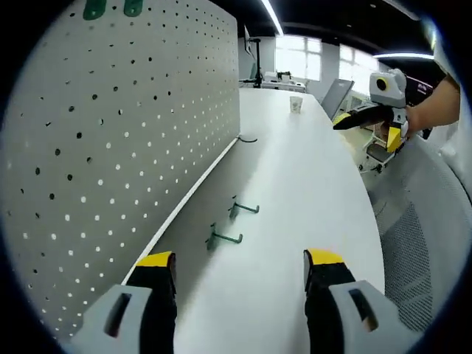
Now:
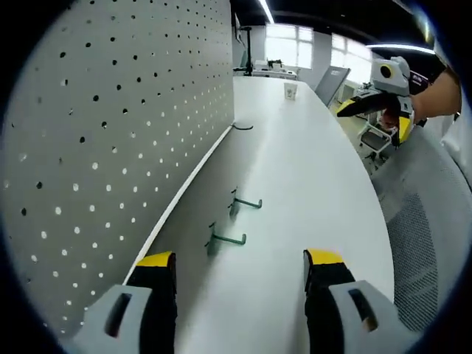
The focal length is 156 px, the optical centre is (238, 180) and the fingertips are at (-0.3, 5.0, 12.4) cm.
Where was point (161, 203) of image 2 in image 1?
[161, 215]
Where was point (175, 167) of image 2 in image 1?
[174, 184]
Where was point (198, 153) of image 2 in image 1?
[198, 170]
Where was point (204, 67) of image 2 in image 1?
[209, 76]
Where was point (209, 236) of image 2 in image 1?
[210, 234]
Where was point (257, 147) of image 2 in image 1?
[259, 158]
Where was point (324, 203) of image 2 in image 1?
[318, 209]
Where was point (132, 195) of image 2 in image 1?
[133, 207]
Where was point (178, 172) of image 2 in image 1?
[177, 188]
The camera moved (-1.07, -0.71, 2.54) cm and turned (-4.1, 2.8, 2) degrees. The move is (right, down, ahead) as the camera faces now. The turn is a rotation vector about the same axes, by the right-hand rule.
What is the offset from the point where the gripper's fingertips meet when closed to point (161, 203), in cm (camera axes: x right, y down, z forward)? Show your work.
Same point in image 1: (161, 215)
Lens distortion: small
Corrected for the turn = (161, 215) rotated by (4.1, -2.8, -2) degrees = (154, 207)
Disparity in x = 154 - 161 = -7 px, too small to triangulate
Depth by eye ≈ 19.2 cm
Right of the camera ≈ -10.4 cm
Down from the camera ≈ 3.1 cm
From the fingertips = (right, down, depth) - fingertips = (-10.4, 3.1, 19.2) - (-0.3, 5.0, 12.4) = (-10.1, -1.9, 6.8) cm
Between the fingers? no
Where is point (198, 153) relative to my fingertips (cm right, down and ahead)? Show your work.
Same point in image 1: (198, 170)
Lens distortion: small
Corrected for the turn = (198, 170) rotated by (4.1, -2.8, -2) degrees = (189, 160)
Disparity in x = 189 - 198 = -9 px, too small to triangulate
Depth by eye ≈ 26.5 cm
Right of the camera ≈ -7.1 cm
Down from the camera ≈ -4.7 cm
From the fingertips = (right, down, depth) - fingertips = (-7.1, -4.7, 26.5) - (-0.3, 5.0, 12.4) = (-6.8, -9.7, 14.1) cm
Between the fingers? no
